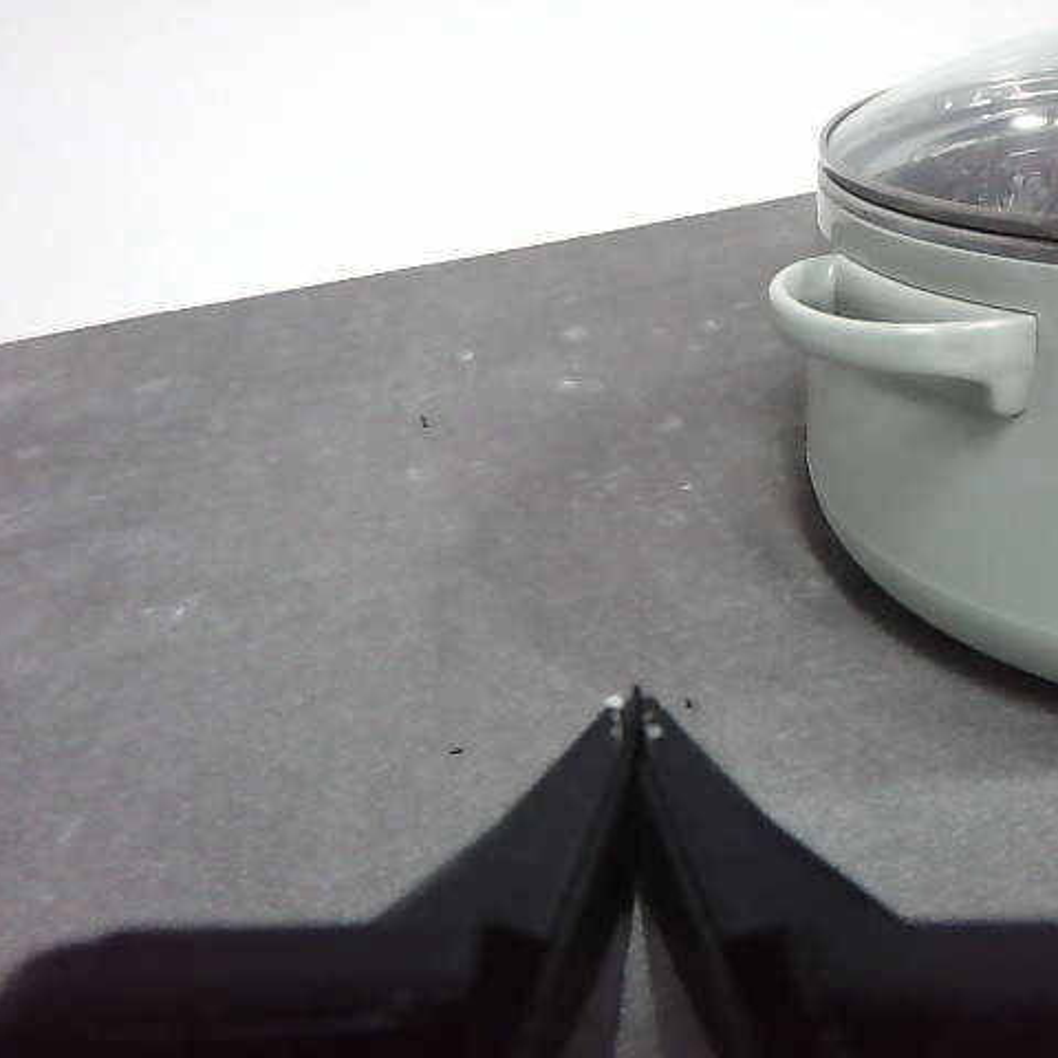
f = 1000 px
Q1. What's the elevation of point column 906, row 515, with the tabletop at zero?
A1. 5.6 centimeters

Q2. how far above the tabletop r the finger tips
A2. 12.1 centimeters

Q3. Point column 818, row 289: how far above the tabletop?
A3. 11.7 centimeters

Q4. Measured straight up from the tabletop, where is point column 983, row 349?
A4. 11.7 centimeters

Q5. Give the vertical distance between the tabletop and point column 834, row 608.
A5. 0.0 centimeters

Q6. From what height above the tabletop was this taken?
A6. 21.4 centimeters

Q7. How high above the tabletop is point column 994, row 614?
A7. 3.6 centimeters

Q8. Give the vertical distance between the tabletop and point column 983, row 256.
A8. 13.3 centimeters

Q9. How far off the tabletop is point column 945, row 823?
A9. 0.0 centimeters

